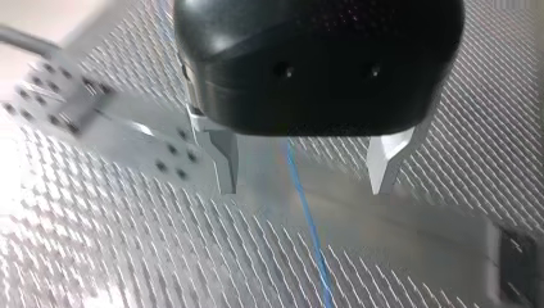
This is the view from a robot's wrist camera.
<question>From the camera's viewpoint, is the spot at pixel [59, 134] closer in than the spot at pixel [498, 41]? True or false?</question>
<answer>true</answer>
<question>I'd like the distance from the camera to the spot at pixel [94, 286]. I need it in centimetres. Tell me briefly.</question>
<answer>Depth: 44 centimeters.</answer>
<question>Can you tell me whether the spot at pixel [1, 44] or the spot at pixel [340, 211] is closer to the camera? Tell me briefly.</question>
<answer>the spot at pixel [340, 211]</answer>
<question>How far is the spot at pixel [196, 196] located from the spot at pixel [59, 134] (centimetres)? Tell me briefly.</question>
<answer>Somewhere around 22 centimeters.</answer>
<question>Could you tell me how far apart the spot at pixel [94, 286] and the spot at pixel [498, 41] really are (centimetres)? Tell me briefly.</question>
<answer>Estimated: 80 centimeters.</answer>
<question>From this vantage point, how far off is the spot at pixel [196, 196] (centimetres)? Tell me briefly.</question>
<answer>Somewhere near 51 centimeters.</answer>
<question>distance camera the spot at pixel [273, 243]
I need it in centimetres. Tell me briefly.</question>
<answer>The spot at pixel [273, 243] sits about 48 centimeters away.</answer>
